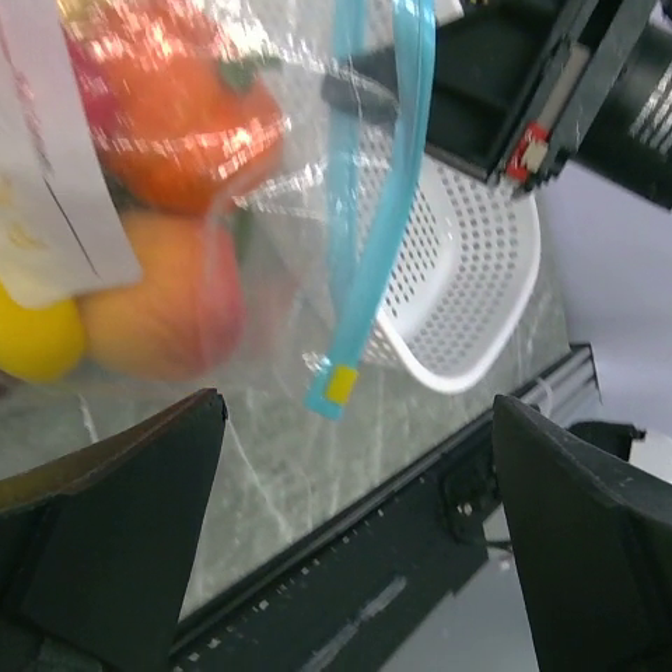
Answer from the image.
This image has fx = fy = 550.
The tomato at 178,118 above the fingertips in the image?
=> yep
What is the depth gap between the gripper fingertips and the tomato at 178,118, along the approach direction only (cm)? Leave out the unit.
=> 8.4
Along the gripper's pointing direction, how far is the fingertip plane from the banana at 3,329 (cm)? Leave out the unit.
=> 2.3
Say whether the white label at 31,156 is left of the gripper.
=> yep
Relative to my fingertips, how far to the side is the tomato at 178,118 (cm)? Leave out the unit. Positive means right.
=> -6.0
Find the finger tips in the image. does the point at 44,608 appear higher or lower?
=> lower
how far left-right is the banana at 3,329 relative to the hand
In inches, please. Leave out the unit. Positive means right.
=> -4.2
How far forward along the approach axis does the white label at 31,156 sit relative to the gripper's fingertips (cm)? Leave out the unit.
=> 5.1
